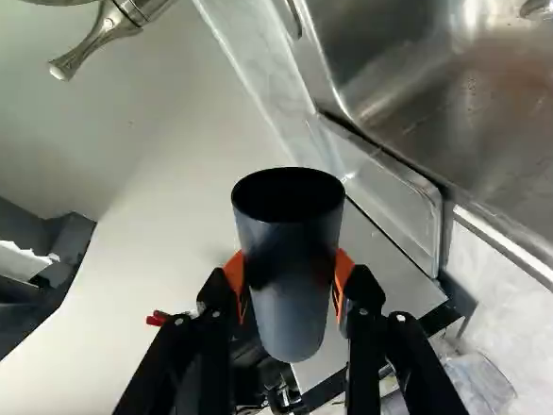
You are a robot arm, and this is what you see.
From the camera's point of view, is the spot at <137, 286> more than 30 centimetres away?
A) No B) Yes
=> B)
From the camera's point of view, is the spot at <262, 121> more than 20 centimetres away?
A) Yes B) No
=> A)
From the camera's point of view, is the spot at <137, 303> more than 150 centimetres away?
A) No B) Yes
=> A)
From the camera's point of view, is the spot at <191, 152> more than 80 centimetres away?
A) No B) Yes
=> A)
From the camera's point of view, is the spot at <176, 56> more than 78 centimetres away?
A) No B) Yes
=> A)
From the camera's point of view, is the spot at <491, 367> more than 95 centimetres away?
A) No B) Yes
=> A)
